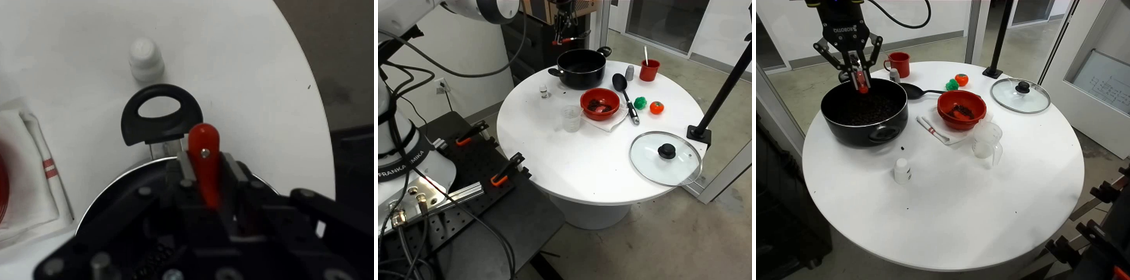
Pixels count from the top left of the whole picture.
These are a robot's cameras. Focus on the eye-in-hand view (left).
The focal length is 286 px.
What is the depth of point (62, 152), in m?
0.398
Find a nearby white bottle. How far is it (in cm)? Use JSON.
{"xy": [146, 62], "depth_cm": 32.5}
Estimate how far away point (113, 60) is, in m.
0.392
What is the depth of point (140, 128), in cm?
28.7
